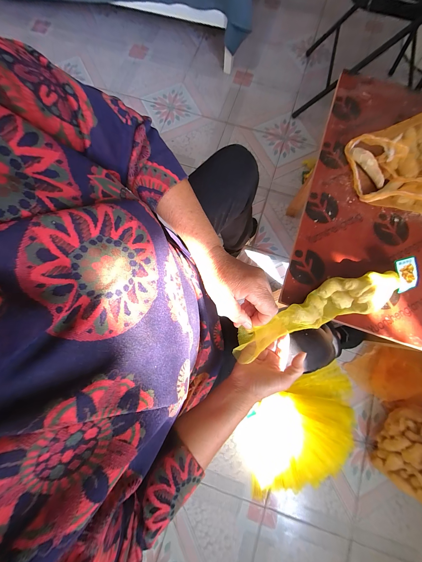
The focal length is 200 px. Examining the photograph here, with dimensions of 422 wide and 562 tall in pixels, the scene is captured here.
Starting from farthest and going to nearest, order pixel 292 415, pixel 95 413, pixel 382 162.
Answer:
pixel 292 415, pixel 382 162, pixel 95 413

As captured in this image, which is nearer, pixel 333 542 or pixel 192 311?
pixel 192 311

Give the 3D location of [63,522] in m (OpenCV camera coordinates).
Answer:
(-0.082, 0.135, 0.114)

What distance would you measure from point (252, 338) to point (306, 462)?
719mm

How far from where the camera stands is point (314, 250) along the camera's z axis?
415 millimetres

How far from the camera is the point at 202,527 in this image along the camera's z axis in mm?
737

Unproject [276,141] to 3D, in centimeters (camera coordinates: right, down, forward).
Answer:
(34.3, -72.7, 106.5)

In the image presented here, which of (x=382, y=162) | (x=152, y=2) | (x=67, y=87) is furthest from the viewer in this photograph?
(x=152, y=2)

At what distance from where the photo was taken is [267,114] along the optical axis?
42.71 inches

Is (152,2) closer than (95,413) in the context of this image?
No

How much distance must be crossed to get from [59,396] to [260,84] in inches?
62.24

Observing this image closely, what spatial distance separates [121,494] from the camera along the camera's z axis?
15.7 centimetres

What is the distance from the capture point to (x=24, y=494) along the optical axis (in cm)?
11.3

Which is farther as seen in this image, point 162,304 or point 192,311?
point 192,311

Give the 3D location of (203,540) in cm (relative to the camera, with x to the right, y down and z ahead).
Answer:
(-2.7, 92.5, 72.6)

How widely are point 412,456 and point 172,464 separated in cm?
83.8

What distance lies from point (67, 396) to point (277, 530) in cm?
104.8

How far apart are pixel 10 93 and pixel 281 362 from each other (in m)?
0.444

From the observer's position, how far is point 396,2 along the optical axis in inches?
29.67

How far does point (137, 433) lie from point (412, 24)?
56.49 inches

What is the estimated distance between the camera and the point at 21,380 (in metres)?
0.127

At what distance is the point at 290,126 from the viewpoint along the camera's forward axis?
3.563 ft

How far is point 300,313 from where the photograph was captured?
0.348 meters
